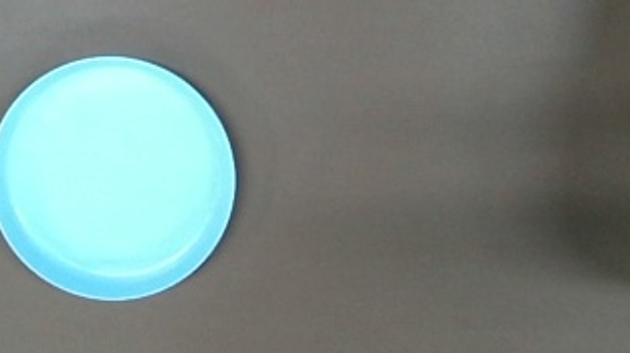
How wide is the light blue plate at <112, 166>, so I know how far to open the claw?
Best guess: 18.7 centimeters.
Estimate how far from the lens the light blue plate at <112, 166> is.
I'd estimate 60.5 centimeters.
